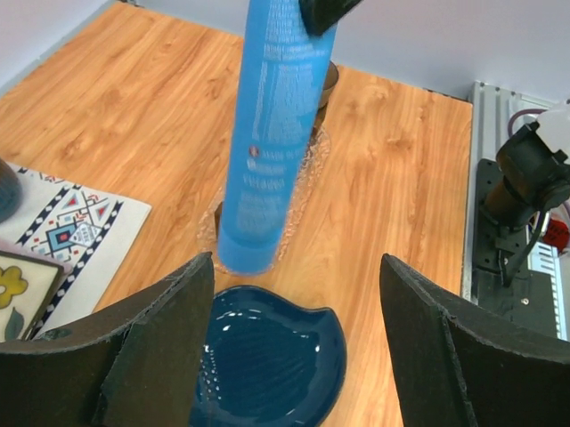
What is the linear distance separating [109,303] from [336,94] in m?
0.475

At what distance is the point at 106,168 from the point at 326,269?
0.326 m

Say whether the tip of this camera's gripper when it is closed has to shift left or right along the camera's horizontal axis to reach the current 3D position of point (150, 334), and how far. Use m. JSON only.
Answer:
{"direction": "left", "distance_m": 0.034}

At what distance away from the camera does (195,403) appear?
355 mm

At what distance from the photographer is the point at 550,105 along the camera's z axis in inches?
27.74

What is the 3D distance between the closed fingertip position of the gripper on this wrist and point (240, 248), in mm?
31

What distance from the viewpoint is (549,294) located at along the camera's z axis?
1.546ft

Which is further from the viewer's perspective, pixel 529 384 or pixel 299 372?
pixel 299 372

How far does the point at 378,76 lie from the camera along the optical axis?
0.703 meters

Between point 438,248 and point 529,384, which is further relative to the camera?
point 438,248

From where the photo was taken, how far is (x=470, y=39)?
669 mm

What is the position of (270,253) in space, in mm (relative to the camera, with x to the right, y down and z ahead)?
(-6, 18, 173)

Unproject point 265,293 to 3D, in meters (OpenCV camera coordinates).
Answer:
(-0.021, 0.087, 0.419)

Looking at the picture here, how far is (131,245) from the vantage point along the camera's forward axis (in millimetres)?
468

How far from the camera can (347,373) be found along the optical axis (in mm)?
406

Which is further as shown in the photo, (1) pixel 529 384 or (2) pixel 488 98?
(2) pixel 488 98

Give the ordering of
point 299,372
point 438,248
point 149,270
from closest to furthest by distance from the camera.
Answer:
point 299,372, point 149,270, point 438,248

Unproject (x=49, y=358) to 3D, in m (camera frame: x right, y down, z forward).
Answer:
(-0.031, 0.019, 0.051)

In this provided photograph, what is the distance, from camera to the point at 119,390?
0.231ft

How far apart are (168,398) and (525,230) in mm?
554

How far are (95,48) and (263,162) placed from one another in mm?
674

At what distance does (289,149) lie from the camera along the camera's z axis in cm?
13.8

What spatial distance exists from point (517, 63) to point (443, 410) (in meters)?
0.773

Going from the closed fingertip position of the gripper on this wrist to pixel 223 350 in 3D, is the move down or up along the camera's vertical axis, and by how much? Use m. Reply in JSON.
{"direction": "down", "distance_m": 0.119}

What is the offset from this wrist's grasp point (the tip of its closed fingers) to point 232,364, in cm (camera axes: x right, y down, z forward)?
(-5.6, 13.0, 23.1)

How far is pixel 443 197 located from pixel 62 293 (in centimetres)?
50.4

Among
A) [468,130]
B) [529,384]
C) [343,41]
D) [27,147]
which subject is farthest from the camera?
[343,41]
